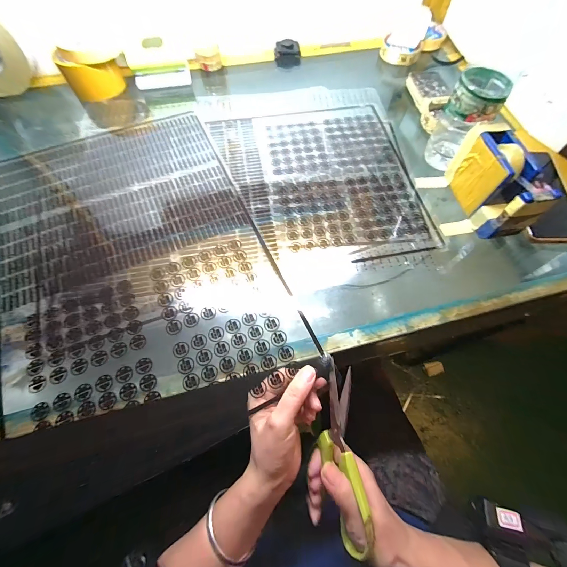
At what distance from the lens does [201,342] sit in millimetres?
307

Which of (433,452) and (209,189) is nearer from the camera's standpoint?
(209,189)

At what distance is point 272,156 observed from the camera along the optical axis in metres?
0.443

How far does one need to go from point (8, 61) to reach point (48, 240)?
14.65 inches

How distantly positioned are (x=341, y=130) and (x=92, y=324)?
0.475 meters

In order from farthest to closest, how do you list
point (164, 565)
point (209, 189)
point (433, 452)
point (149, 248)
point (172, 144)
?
1. point (433, 452)
2. point (172, 144)
3. point (209, 189)
4. point (149, 248)
5. point (164, 565)

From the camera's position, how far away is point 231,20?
2.048 feet

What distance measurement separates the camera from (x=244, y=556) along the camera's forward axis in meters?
0.259

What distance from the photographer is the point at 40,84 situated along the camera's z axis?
0.541 metres

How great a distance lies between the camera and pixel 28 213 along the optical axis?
395mm

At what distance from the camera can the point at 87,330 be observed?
1.036 feet

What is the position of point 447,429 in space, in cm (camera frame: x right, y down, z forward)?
(62.8, 55.7, 100.3)

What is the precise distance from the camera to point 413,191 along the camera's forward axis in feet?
1.343

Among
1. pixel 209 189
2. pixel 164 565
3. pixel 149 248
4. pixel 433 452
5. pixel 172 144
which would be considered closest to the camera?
pixel 164 565

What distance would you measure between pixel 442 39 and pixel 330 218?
0.567m

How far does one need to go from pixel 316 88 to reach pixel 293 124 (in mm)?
112

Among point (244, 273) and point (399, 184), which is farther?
point (399, 184)

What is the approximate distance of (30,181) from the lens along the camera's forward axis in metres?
0.423

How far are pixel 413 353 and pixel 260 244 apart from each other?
966mm

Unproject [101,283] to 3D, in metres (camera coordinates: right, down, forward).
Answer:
(-0.224, 0.000, 0.341)

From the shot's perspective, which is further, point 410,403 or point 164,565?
point 410,403

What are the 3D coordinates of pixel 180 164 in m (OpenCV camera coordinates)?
(-0.162, -0.188, 0.436)

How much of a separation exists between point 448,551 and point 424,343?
895 mm
